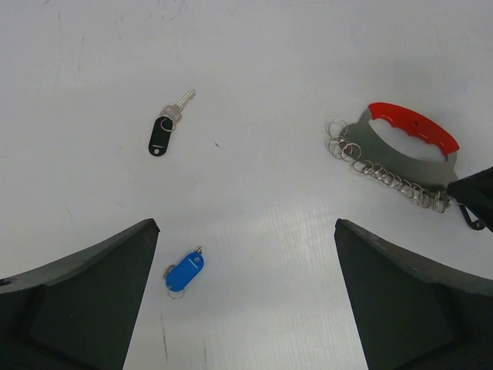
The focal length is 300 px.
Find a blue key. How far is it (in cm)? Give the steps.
Pixel: (182, 274)
Opposite edges: (168, 288), (200, 254)
Apparent size = √((200 − 168)² + (288 − 254)²) = 47 px
Actual size ≈ 4.9 cm
Distance = focal length × actual size / apparent size = 300 × 4.9 / 47 = 31.3 cm
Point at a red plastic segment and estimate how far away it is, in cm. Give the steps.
Pixel: (403, 119)
Opposite edges: (372, 103), (459, 148)
Apparent size = √((459 − 372)² + (148 − 103)²) = 98 px
Actual size ≈ 11.6 cm
Distance = focal length × actual size / apparent size = 300 × 11.6 / 98 = 35.5 cm
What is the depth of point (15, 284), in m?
0.070
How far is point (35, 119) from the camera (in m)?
0.352
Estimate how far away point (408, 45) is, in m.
0.379
